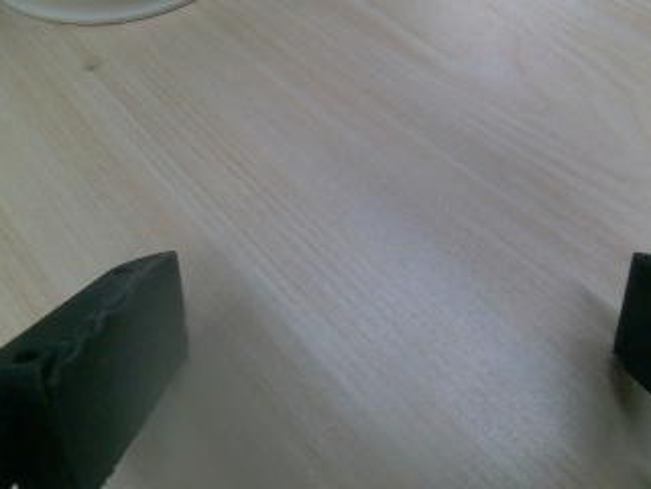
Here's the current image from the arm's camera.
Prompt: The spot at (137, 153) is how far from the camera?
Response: The spot at (137, 153) sits about 0.126 m away.

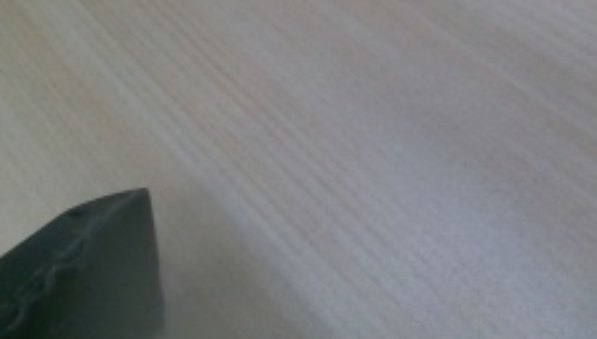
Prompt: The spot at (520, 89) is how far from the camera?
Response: The spot at (520, 89) sits about 0.115 m away.

